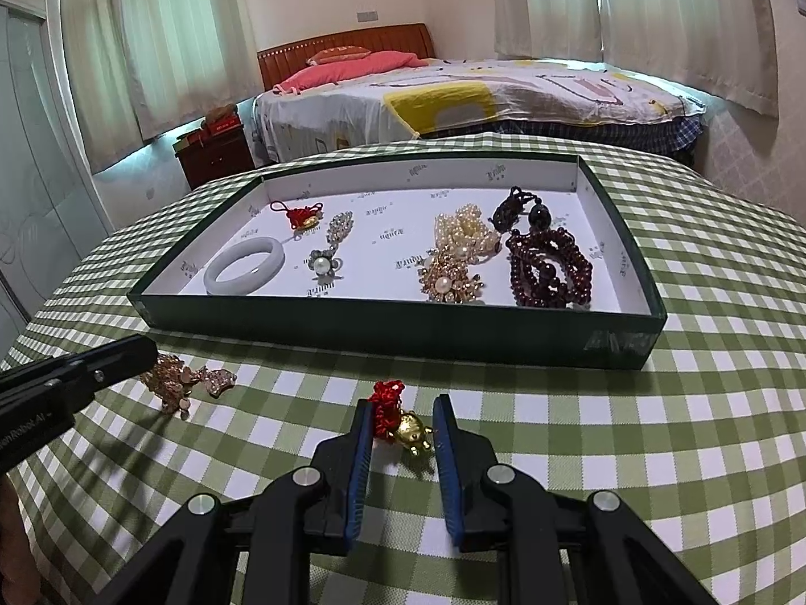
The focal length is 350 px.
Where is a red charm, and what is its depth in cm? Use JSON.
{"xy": [385, 396], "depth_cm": 13.1}
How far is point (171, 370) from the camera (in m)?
0.162
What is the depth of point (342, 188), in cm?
33.4
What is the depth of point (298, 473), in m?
0.079
